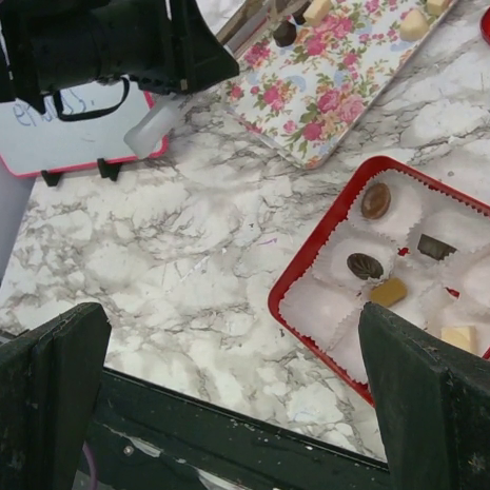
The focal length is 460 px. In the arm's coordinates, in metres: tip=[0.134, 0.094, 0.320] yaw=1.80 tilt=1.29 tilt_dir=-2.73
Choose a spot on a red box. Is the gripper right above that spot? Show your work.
Red box: pixel (320, 230)
Where the gripper would land: (434, 387)
Offset right in the image ≈ -0.073 m
Offset up in the image ≈ 0.146 m
Image right, in the arm's axes = (cos(yaw), sin(yaw)) = (cos(1.80), sin(1.80)) = (-0.227, 0.974)
Image up, in the arm's axes = (-sin(yaw), cos(yaw)) = (-0.974, -0.227)
Move = offset right × image right + offset up × image up = -0.073 × (-0.227, 0.974) + 0.146 × (-0.974, -0.227) = (-0.126, -0.104) m
New position = tip + move = (0.134, 0.094) + (-0.126, -0.104) = (0.008, -0.010) m
Distance to move = √((-0.126)² + (-0.104)²) = 0.163 m
Lined up (within 0.02 m)? 0.163 ≥ 0.02, so no
